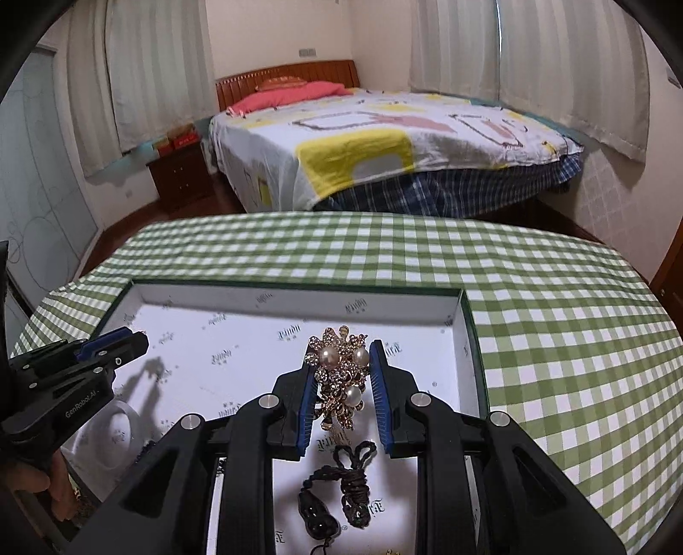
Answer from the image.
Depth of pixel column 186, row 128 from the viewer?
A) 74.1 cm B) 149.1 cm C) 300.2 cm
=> B
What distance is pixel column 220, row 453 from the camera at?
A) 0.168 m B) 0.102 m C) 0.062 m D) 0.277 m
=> C
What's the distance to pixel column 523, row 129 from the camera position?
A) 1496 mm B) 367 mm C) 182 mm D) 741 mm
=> D
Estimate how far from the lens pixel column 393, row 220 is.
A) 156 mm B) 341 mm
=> B
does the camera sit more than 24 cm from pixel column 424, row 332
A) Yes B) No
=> B
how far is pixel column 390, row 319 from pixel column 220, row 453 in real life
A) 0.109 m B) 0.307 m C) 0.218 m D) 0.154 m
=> D
